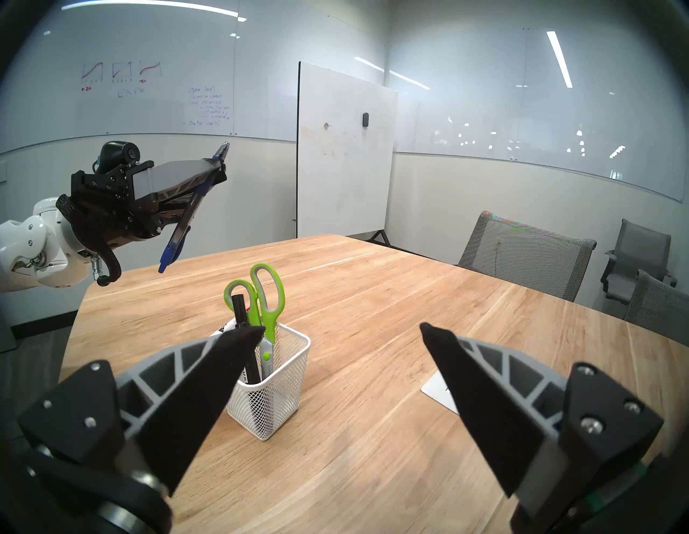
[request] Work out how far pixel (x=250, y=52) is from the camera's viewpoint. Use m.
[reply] 1.786 m
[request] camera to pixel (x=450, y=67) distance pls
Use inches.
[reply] 89.4 in
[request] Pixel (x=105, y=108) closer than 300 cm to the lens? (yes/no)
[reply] yes
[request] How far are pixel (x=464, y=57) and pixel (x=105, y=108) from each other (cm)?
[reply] 293.7 cm
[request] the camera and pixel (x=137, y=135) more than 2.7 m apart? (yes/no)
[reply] no
